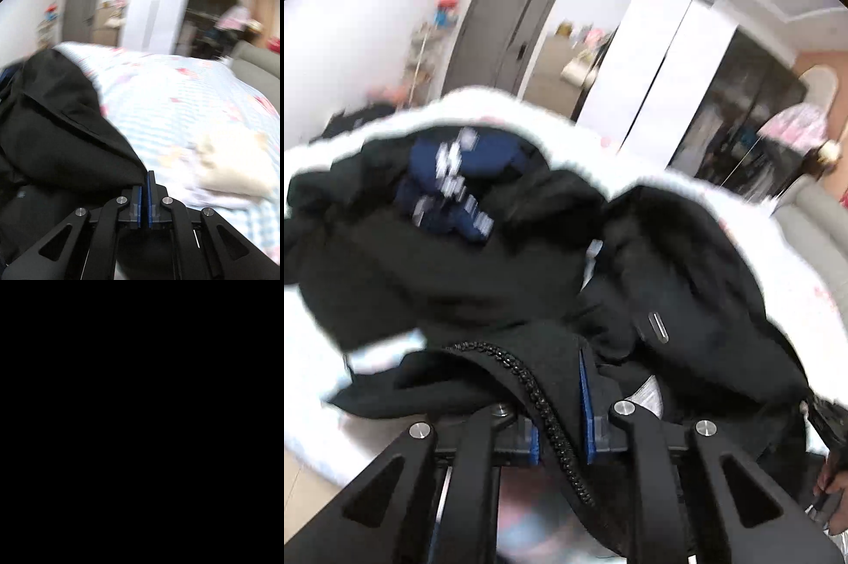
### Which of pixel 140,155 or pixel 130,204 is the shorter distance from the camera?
Pixel 130,204.

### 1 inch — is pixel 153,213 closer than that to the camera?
Nope.

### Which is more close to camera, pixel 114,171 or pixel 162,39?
Pixel 114,171.

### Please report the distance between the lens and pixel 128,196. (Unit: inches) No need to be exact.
3 inches.

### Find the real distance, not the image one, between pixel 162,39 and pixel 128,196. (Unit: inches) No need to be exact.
76 inches.

